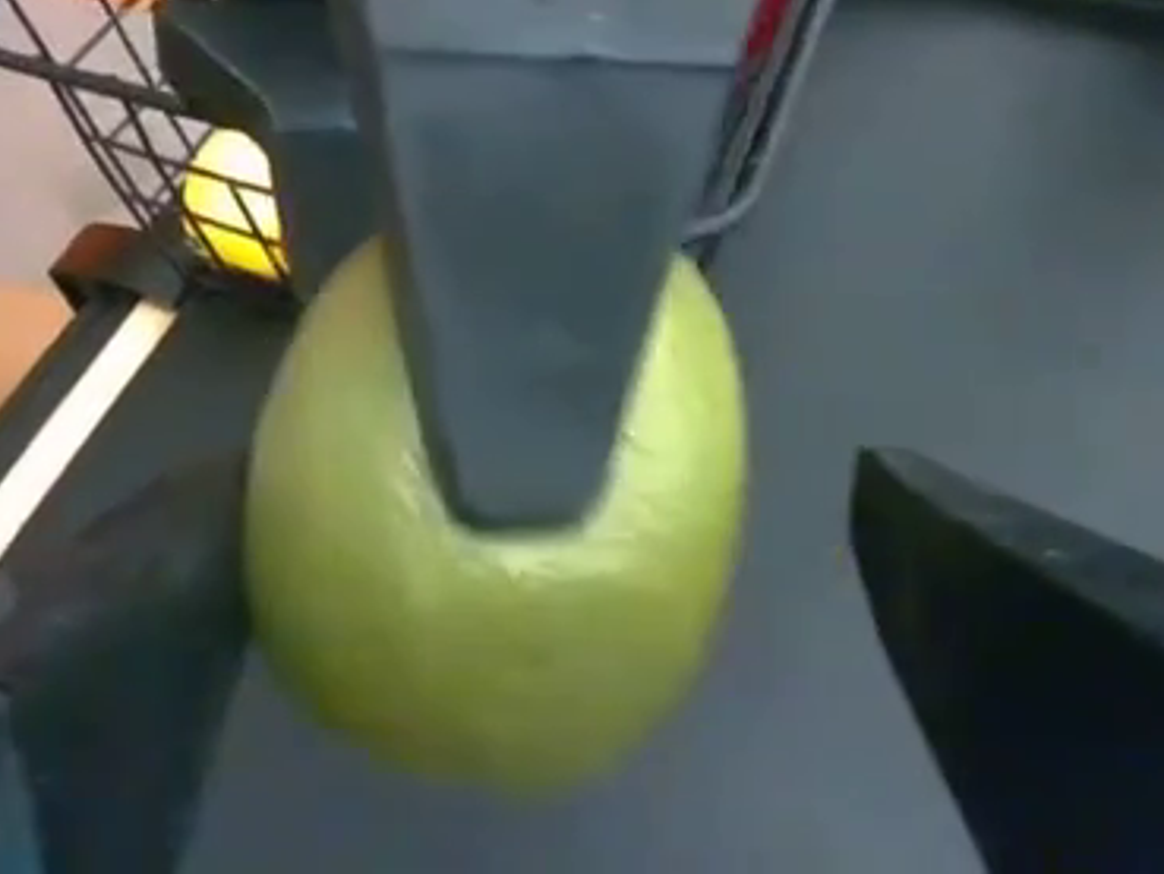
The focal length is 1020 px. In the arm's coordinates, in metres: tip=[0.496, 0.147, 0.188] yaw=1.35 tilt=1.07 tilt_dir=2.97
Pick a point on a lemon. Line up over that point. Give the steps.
Lemon: pixel (487, 651)
Spot straight below the gripper: (577, 485)
Error right in the picture ~ -0.009 m
Error up in the picture ~ -0.024 m
Picture right, in the arm's axes = (cos(yaw), sin(yaw)) = (cos(1.35), sin(1.35)) = (0.219, 0.976)
Picture up, in the arm's axes = (-sin(yaw), cos(yaw)) = (-0.976, 0.219)
Move = error right * picture right + error up * picture up = -0.009 * (0.219, 0.976) + (-0.024) * (-0.976, 0.219) = (0.021, -0.014) m
Target = tip + move = (0.496, 0.147) + (0.021, -0.014) = (0.517, 0.133) m
Length of the move = sqrt(0.021**2 + (-0.014)**2) = 0.025 m
Already lined up (within 0.02 m)? 0.025 >= 0.02, so no
